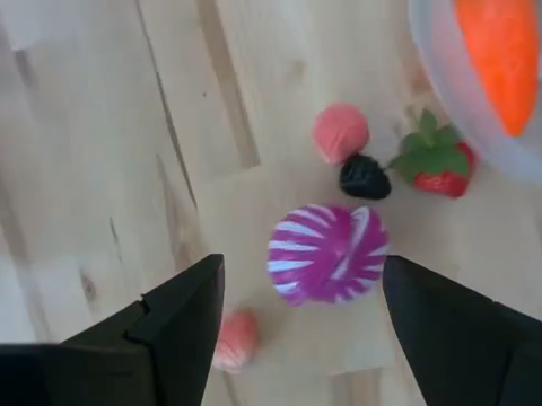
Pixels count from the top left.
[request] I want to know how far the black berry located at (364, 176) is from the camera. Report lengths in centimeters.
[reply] approximately 18.2 centimeters
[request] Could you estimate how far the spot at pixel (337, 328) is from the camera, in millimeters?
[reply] approximately 210 millimeters
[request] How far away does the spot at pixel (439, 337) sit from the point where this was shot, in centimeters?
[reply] approximately 7.7 centimeters
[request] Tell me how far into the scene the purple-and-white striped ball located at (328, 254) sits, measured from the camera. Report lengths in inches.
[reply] approximately 6.3 inches
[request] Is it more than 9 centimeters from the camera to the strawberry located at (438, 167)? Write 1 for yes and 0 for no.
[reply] 1
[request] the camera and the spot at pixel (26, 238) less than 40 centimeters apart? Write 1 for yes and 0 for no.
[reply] 1
